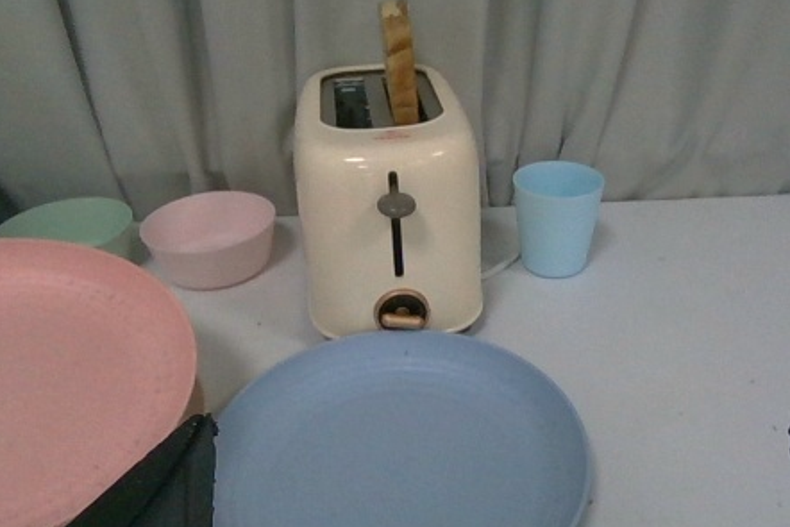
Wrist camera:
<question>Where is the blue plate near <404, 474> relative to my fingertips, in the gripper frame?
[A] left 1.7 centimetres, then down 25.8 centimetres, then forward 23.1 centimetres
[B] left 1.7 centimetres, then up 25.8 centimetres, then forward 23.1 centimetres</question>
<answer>A</answer>
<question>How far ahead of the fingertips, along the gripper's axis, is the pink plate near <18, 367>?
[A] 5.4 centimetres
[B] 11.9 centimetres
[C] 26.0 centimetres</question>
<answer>C</answer>
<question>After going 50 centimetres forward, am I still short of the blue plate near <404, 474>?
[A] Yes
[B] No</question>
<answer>B</answer>
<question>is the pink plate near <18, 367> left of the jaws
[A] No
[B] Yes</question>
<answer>B</answer>
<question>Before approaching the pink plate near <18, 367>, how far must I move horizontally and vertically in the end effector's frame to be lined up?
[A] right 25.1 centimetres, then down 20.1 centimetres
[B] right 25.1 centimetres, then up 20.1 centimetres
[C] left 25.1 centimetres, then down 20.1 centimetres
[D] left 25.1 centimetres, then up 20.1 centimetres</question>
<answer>C</answer>
